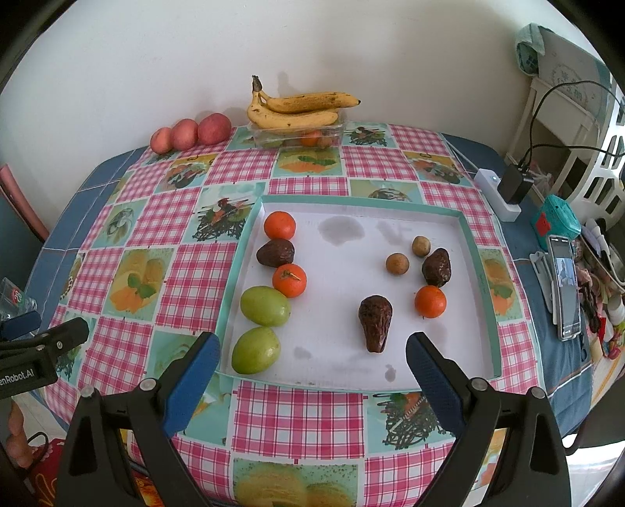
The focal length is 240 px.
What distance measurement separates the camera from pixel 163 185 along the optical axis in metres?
0.39

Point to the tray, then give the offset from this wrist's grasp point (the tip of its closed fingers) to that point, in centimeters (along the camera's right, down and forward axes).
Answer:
[474, 249], offset (20.8, -6.0, 12.7)

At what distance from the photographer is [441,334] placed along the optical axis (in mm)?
228

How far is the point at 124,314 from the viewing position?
25.2cm

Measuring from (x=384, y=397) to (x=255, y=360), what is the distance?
0.13 m

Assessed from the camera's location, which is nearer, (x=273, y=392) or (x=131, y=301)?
(x=273, y=392)

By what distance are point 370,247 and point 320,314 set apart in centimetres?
10.8

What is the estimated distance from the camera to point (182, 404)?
0.07 meters

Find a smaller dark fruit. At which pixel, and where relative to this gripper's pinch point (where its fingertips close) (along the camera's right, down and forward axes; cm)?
[437, 267], offset (13.6, -3.7, 10.7)

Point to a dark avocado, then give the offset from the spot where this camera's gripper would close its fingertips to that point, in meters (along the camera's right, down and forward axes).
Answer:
[275, 252], offset (-0.040, -0.053, 0.131)

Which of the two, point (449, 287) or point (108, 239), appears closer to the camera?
point (449, 287)

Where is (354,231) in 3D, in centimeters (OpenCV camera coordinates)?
(5.6, -4.8, 30.6)

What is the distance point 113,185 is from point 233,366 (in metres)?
0.58

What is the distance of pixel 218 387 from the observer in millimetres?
209

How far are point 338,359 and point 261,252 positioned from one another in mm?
144

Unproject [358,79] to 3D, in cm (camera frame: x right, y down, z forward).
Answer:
(10.5, -42.1, 40.5)

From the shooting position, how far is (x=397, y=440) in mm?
172

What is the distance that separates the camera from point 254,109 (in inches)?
14.24

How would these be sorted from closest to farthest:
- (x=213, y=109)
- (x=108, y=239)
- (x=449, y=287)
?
(x=449, y=287), (x=108, y=239), (x=213, y=109)

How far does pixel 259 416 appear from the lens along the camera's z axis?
7.59 inches
